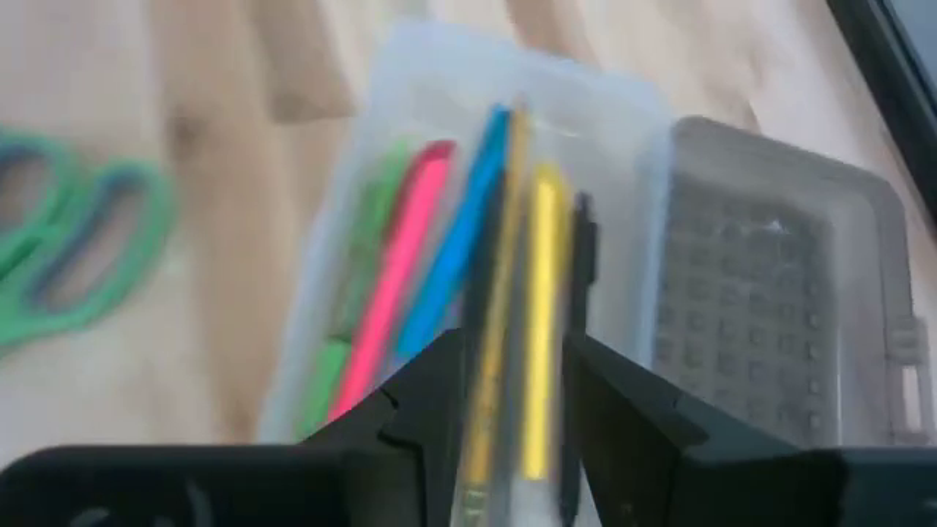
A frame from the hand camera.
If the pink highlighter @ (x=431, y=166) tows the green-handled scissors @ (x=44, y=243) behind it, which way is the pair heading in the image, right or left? right
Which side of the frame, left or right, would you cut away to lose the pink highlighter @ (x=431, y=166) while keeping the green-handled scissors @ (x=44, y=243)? right
